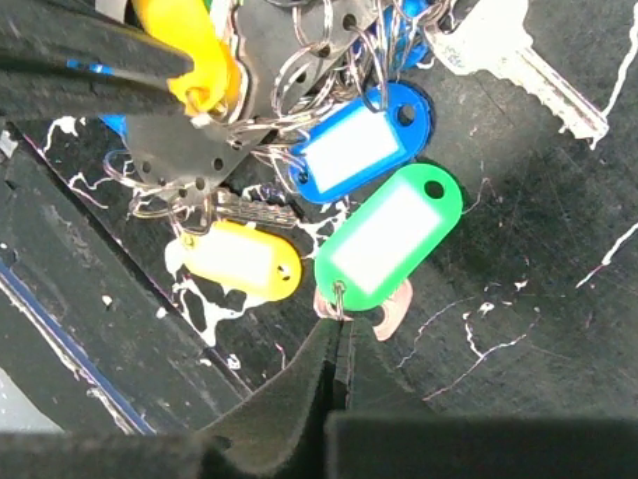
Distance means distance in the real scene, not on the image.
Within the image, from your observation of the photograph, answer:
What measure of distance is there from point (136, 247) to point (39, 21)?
0.126m

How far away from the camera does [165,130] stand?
200 mm

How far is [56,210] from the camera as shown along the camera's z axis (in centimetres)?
26.0

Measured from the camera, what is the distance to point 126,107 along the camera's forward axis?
14.6cm

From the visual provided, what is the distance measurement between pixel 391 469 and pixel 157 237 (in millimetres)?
212

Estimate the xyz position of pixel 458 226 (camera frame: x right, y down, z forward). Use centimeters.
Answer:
(4.1, -0.4, 17.4)

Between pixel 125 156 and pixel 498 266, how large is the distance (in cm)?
13.8

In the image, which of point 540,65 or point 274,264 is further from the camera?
point 274,264

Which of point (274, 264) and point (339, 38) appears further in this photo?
point (274, 264)

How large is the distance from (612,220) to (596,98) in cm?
3.2

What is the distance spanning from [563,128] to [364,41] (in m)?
0.055

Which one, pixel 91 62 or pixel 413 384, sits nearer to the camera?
pixel 91 62

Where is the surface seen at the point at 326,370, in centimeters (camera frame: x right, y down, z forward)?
(0.2, 2.4, 10.9)

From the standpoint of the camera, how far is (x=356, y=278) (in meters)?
0.153

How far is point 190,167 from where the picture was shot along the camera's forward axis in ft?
0.669

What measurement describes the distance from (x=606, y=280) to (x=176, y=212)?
0.466 feet

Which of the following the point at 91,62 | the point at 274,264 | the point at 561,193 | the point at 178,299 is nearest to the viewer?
the point at 91,62

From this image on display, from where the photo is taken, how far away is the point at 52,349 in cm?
29.3

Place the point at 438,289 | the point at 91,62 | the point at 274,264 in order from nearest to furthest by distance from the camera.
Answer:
the point at 91,62
the point at 438,289
the point at 274,264

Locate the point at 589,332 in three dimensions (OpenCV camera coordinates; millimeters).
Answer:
(77, 26, 165)

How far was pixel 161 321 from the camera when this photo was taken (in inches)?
10.03

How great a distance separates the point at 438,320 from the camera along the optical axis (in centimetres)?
18.8

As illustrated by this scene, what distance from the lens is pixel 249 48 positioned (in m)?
0.175
